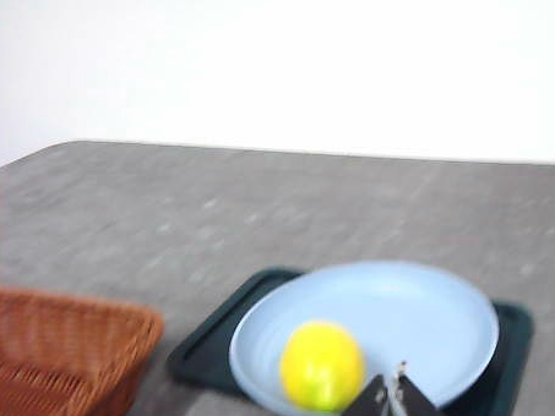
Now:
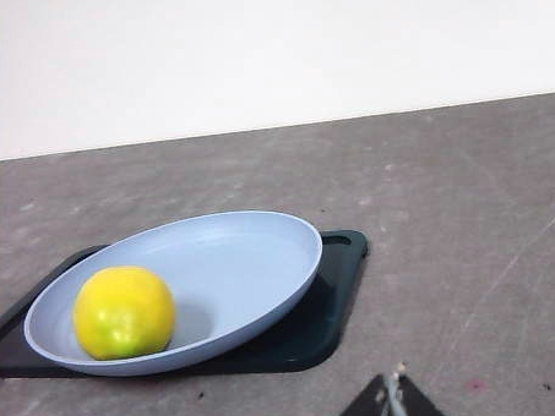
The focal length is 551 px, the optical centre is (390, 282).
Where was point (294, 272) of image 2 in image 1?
[466, 345]
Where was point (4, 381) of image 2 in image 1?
[201, 393]
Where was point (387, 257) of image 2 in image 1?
[553, 343]
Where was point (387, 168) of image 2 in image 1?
[550, 232]
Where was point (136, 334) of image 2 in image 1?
[335, 394]
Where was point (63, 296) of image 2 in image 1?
[258, 325]
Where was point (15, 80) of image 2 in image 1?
[208, 78]
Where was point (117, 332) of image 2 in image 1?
[320, 389]
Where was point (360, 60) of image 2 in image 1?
[534, 110]
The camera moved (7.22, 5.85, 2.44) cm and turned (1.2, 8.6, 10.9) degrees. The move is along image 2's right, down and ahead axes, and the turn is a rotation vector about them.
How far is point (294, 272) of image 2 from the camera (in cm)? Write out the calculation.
Same point in image 1: (466, 345)
Lens distortion: small
Corrected for the turn = (466, 345) rotated by (-1.2, -8.6, -10.9) degrees = (395, 348)
Disparity in x = 395 - 294 = 101 px
Pixels from centre = 395 - 390 = 5 px
Depth = (focal length * move right - pixels from centre * move ahead) / disparity = (551 * 7.22 - 5 * 2.44) / 101 = (3978.22 - 12.2) / 101 = 3966.02 / 101 = 39.3 cm
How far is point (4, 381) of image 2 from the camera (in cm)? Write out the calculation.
Same point in image 1: (201, 393)
Lens distortion: small
Corrected for the turn = (201, 393) rotated by (-1.2, -8.6, -10.9) degrees = (130, 457)
Disparity in x = 130 - 4 = 126 px
Pixels from centre = 130 - 390 = -260 px
Depth = (focal length * move right - pixels from centre * move ahead) / disparity = (551 * 7.22 - (-260) * 2.44) / 126 = (3978.22 - (-634.4)) / 126 = 4612.62 / 126 = 36.6 cm
